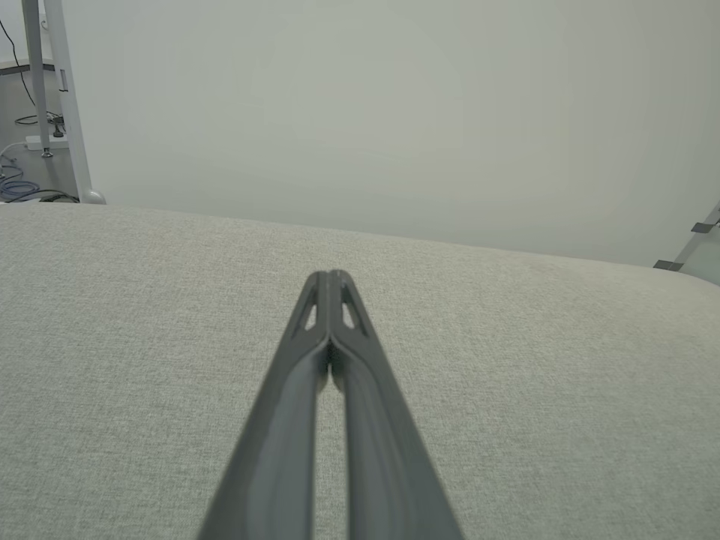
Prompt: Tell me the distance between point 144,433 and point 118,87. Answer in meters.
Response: About 0.591 m apart.

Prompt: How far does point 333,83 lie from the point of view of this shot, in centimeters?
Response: It's 56.7 cm away.

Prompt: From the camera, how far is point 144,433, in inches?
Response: Its depth is about 7.8 in.

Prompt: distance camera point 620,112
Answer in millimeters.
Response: Approximately 627 mm.

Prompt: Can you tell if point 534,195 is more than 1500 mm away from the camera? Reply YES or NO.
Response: NO

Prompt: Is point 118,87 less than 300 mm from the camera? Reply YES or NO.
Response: NO

